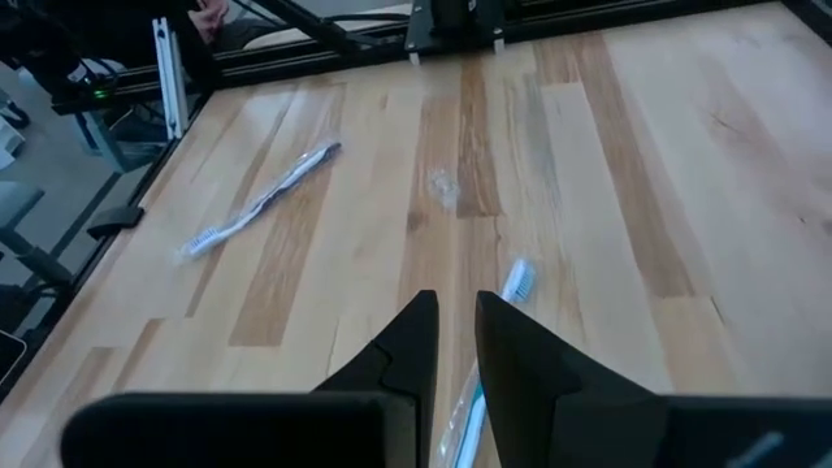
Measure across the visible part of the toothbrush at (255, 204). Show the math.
Real size ≈ 18.5 cm
Opposite edges: (189, 255), (337, 142)
Size in the image = √((337 − 189)² + (255 − 142)²) = 186 px
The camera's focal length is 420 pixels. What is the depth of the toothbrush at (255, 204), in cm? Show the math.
Depth = focal length × real size ÷ size in the image = 420 × 18.5 ÷ 186 = 41.8 cm
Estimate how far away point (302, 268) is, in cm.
36.2
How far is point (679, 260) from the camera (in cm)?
29.5
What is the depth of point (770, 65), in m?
0.402
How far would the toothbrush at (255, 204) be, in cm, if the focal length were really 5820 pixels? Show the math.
Depth = focal length × real size ÷ size in the image = 5820 × 18.5 ÷ 186 = 578.9 cm
